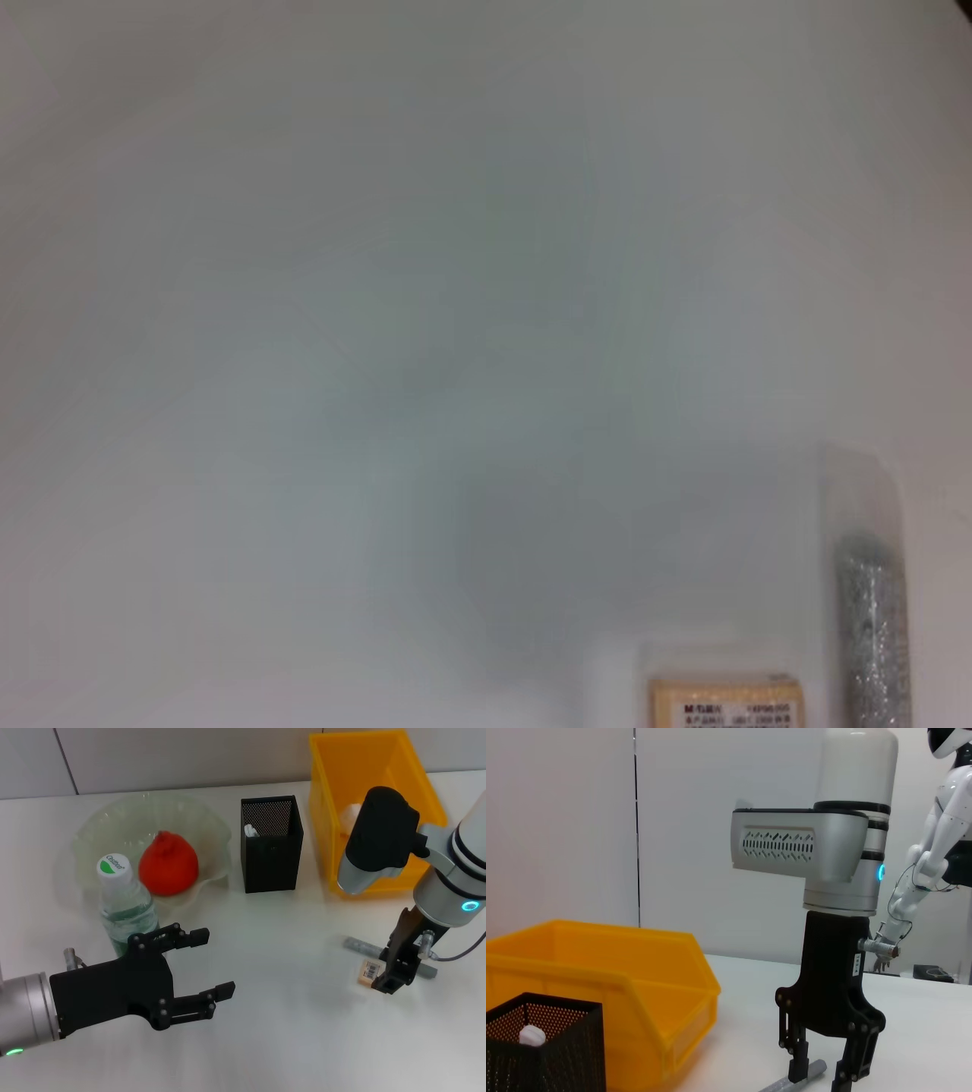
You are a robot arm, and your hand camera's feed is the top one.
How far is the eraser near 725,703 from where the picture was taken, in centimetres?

20.3cm

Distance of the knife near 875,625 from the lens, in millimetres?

205mm

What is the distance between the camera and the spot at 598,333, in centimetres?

22.1cm

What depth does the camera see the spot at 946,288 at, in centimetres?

22.3cm

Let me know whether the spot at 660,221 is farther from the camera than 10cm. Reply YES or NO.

YES

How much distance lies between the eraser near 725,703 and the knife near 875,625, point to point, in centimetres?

3.7cm

